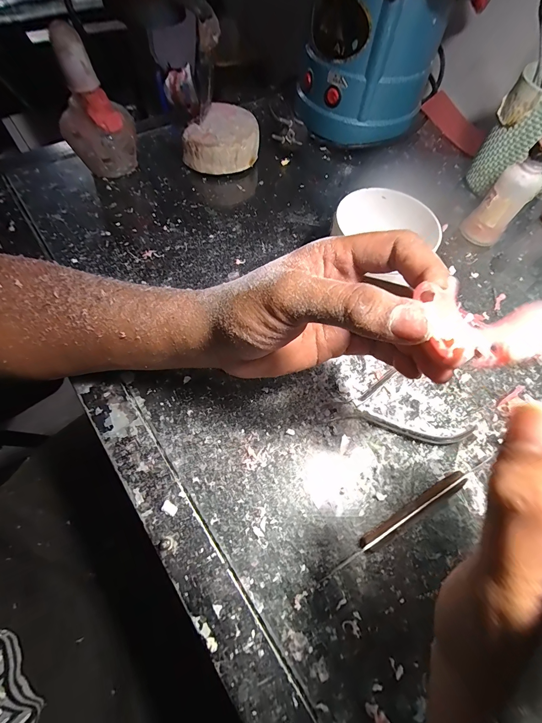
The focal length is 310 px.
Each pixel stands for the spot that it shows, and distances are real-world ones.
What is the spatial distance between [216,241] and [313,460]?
0.24m

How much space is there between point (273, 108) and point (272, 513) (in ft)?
1.75

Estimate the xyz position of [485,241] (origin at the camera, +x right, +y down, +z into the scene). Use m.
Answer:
(0.242, -0.135, 0.348)

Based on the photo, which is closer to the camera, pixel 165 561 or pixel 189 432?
pixel 165 561

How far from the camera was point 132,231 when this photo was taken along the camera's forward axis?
32.8 centimetres

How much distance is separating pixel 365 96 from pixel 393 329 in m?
0.40

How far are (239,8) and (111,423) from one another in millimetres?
925

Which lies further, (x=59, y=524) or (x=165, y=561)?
(x=59, y=524)

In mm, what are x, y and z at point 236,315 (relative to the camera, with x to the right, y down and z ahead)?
(-18, -24, 160)

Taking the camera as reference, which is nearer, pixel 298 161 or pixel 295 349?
pixel 295 349

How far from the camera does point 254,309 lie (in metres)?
0.15

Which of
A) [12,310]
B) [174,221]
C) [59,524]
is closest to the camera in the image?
[12,310]

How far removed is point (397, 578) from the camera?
0.20 metres

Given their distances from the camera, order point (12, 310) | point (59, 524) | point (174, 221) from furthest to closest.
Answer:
point (59, 524) > point (174, 221) > point (12, 310)

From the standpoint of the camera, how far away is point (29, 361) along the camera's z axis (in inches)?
8.32

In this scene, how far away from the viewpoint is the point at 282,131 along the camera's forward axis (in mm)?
386

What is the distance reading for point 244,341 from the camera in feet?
0.54

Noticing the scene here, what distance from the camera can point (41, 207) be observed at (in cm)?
35.0

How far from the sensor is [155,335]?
0.622 feet

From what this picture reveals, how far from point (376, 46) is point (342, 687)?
549 mm

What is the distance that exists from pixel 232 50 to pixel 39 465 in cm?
94.5

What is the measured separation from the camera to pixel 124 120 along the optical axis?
13.20 inches

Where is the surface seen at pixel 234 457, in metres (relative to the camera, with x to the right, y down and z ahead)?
(-0.027, 0.072, 0.229)
